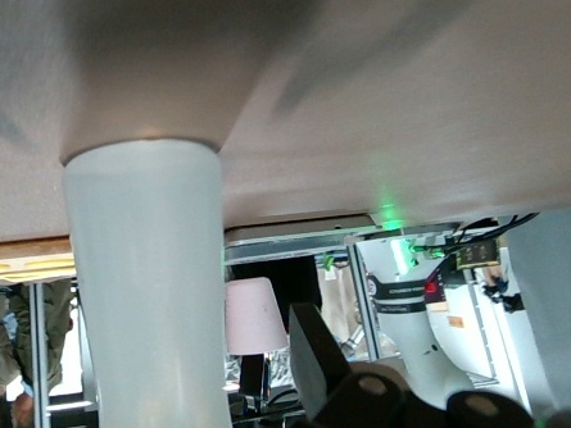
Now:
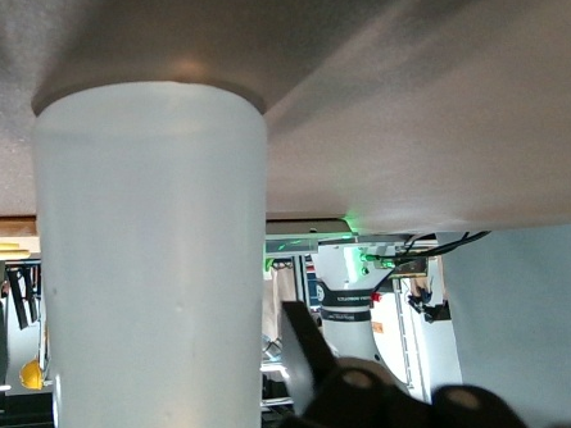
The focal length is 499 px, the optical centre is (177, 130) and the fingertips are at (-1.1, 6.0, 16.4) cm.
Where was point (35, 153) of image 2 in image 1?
[65, 194]
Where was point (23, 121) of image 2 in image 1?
[56, 171]
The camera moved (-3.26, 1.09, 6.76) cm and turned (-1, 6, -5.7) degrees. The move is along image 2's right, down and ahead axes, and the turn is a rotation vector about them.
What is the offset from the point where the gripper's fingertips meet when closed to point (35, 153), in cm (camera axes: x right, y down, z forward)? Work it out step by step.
Match in image 1: (65, 194)
Lens distortion: small
Without the rotation = (65, 194) rotated by (1, -6, 5.7) degrees = (3, 173)
Shift in x = 3 - 35 = -32 px
Pixels from centre = 3 - 177 = -174 px
Depth = (focal length × move right - pixels from centre × move ahead) / shift = (499 × (-3.26) - (-174) × 6.76) / (-32) = (-1626.74 - (-1176.24)) / (-32) = -450.5 / (-32) = 14.1 cm
Right of the camera = (x - centre x) × depth / focal length = (35 - 177) × 14.1 / 499 = -4.0 cm
Down from the camera = (y - centre y) × depth / focal length = (153 - 130) × 14.1 / 499 = 0.6 cm
Offset = (right, down, depth) - fingertips = (-4.0, 0.6, 14.1) - (-1.1, 6.0, 16.4) = (-2.9, -5.4, -2.3) cm
Would the fingertips close on that exact spot? no
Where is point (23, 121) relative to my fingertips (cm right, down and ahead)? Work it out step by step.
Match in image 1: (56, 171)
Lens distortion: small
Without the rotation = (56, 171) rotated by (1, -6, 5.7) degrees = (-4, 148)
Shift in x = -4 - 23 = -27 px
Pixels from centre = -4 - 177 = -181 px
Depth = (focal length × move right - pixels from centre × move ahead) / shift = (499 × (-3.26) - (-181) × 6.76) / (-27) = (-1626.74 - (-1223.56)) / (-27) = -403.18 / (-27) = 14.9 cm
Right of the camera = (x - centre x) × depth / focal length = (23 - 177) × 14.9 / 499 = -4.6 cm
Down from the camera = (y - centre y) × depth / focal length = (121 - 130) × 14.9 / 499 = -0.3 cm
Offset = (right, down, depth) - fingertips = (-4.6, -0.3, 14.9) - (-1.1, 6.0, 16.4) = (-3.5, -6.3, -1.5) cm
Would the fingertips close on that exact spot? no
